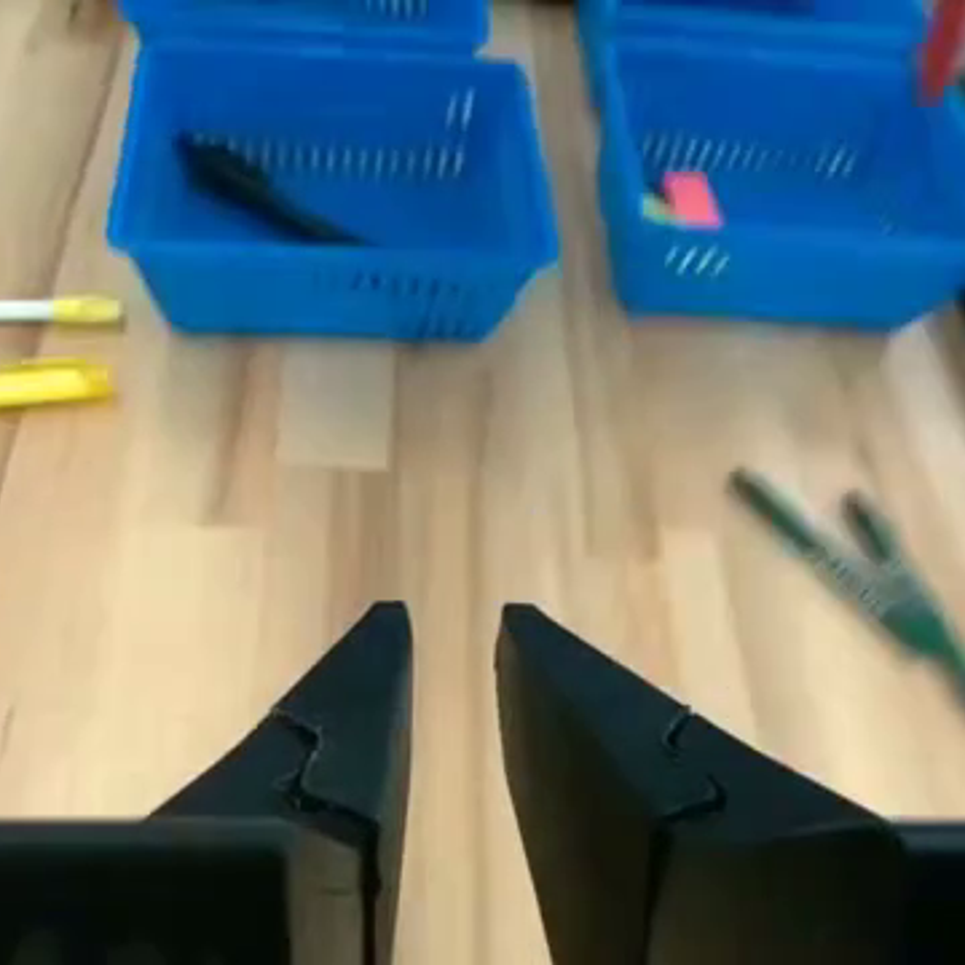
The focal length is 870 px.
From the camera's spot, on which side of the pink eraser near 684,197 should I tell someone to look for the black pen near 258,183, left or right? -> left
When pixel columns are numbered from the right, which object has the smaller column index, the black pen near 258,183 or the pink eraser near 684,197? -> the pink eraser
